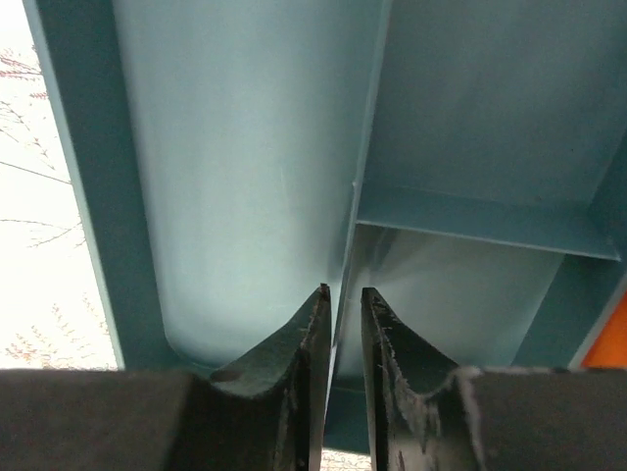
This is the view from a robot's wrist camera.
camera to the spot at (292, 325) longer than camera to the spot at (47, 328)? no
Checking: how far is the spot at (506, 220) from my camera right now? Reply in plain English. The camera sees the spot at (506, 220) at a depth of 12.2cm.
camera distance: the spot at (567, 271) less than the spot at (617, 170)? no
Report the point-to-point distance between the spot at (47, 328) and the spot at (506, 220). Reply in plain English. Between the spot at (47, 328) and the spot at (506, 220), the distance is 20.0cm.
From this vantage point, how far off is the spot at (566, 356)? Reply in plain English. Relative to the camera, the spot at (566, 356) sits at a depth of 13.2cm.
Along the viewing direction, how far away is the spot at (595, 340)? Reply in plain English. The camera sees the spot at (595, 340) at a depth of 12.3cm.
